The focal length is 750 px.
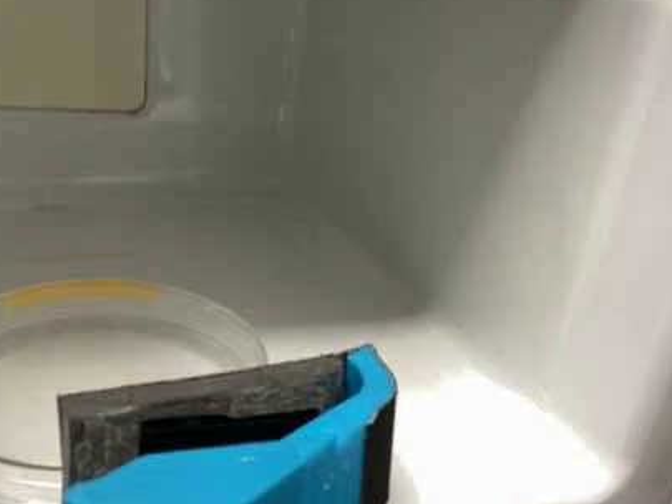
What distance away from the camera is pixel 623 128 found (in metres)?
0.212

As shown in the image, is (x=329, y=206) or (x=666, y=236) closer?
(x=666, y=236)

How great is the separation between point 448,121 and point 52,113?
21.9 centimetres

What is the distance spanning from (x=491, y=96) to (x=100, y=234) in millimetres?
198

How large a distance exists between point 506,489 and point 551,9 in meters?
0.146

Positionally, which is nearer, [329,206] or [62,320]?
[62,320]

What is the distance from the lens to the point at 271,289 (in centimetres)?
33.0

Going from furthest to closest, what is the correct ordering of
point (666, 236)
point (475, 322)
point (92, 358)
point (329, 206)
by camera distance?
point (329, 206) → point (475, 322) → point (92, 358) → point (666, 236)

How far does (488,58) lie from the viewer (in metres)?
0.275

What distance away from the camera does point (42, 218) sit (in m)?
0.371

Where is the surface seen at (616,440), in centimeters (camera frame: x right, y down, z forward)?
(7.9, 5.4, 21.9)

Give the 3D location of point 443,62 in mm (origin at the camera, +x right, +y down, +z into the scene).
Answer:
(42, -75, 303)

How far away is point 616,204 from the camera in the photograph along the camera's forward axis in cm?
21.5

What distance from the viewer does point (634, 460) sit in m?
0.217

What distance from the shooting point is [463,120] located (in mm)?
291

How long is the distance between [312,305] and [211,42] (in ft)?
0.583

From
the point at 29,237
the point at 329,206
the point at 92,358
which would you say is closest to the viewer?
the point at 92,358

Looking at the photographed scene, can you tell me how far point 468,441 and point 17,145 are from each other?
29.0 cm

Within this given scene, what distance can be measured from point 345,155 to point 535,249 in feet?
0.516

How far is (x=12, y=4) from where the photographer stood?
0.365 metres

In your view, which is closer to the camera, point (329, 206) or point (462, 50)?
point (462, 50)

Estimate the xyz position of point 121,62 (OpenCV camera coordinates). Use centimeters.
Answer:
(-11.5, -10.2, 39.7)

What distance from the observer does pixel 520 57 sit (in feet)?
0.844
